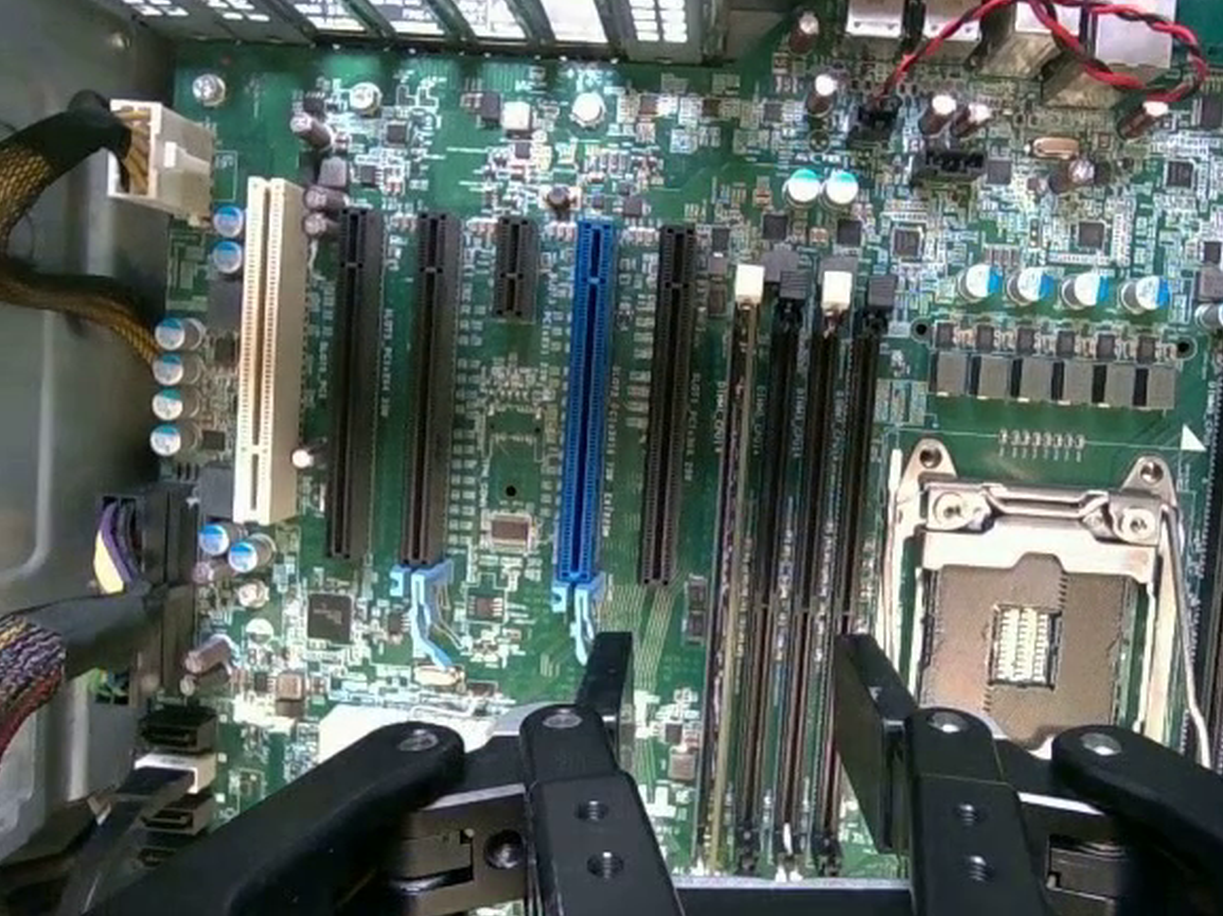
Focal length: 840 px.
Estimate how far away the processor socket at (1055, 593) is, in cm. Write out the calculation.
Actual size ≈ 6.7 cm
Endpoints: (911, 591), (1173, 596)
Apparent size = √((1173 - 911)² + (596 - 591)²) = 262 px
Distance = focal length × actual size / apparent size = 840 × 6.7 / 262 = 21.5 cm
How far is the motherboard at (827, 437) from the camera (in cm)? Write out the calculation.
Actual size ≈ 27.1 cm
Endpoints: (164, 453), (1217, 429)
Apparent size = √((1217 - 164)² + (453 - 429)²) = 1053 px
Distance = focal length × actual size / apparent size = 840 × 27.1 / 1053 = 21.6 cm
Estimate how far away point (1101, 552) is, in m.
0.209
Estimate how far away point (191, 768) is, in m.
0.219
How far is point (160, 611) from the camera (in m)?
0.176
